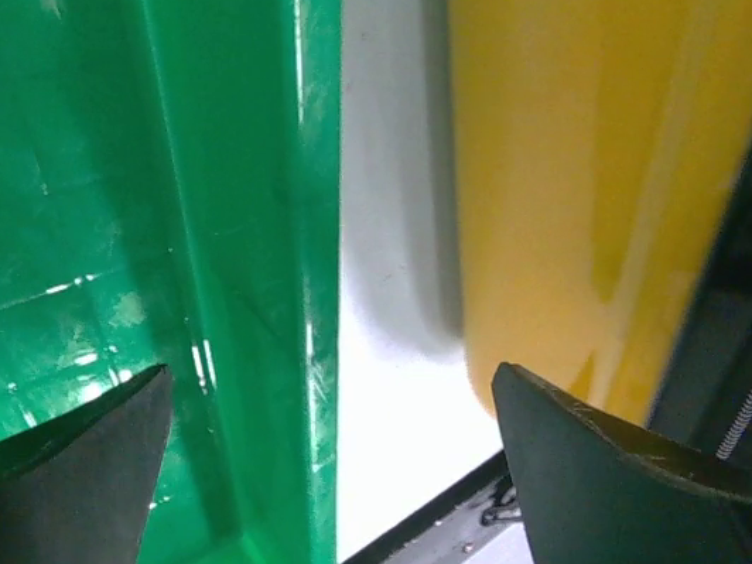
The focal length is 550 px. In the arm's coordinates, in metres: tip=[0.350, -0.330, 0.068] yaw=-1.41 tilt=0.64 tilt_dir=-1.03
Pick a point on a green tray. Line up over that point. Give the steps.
Green tray: at (112, 133)
Spot straight below the gripper: (248, 277)
Offset right in the image ~ -0.031 m
Offset up in the image ~ 0.057 m
Image right, in the arm's axes = (cos(yaw), sin(yaw)) = (cos(-1.41), sin(-1.41)) = (0.160, -0.987)
Image up, in the arm's axes = (-sin(yaw), cos(yaw)) = (0.987, 0.160)
Move = offset right * image right + offset up * image up = -0.031 * (0.160, -0.987) + 0.057 * (0.987, 0.160) = (0.051, 0.040) m
Target = tip + move = (0.350, -0.330) + (0.051, 0.040) = (0.401, -0.290) m
Distance to move = sqrt(0.051**2 + 0.040**2) = 0.065 m
Already lined up (within 0.02 m)? 0.065 >= 0.02, so no
